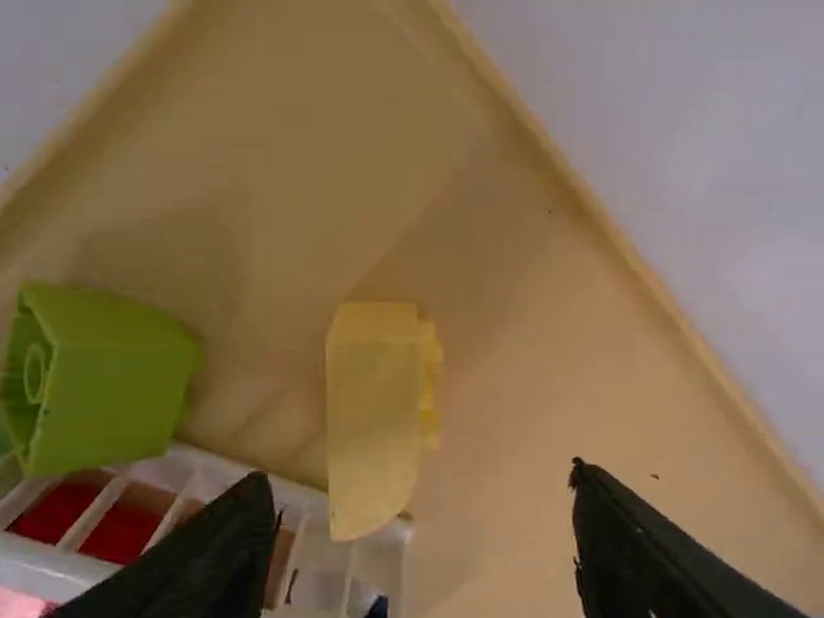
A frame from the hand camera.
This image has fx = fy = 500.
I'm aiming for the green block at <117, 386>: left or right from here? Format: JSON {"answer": "left"}
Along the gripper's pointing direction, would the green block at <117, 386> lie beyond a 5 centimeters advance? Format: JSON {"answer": false}
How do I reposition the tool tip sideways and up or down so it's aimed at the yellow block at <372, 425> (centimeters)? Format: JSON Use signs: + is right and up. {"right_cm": -1.2, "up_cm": 0.2}
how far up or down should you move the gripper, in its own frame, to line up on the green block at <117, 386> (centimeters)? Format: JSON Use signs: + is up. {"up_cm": 1.0}
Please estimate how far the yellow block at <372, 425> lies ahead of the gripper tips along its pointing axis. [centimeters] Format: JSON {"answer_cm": 1.9}
